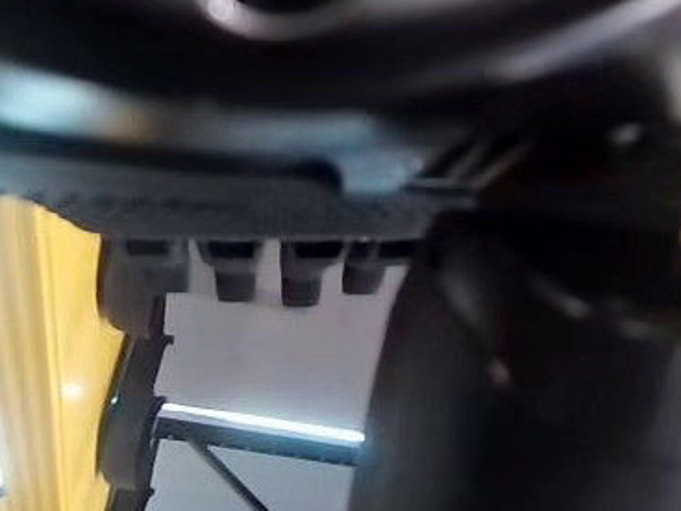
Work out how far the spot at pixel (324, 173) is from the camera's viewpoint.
6.0 cm
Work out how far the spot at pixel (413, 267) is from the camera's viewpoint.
6.5 cm
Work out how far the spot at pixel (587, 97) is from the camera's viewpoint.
5.2 cm
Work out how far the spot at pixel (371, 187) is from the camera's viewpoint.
6.3 cm
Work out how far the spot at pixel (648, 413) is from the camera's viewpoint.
4.1 cm
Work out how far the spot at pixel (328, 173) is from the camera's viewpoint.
6.0 cm
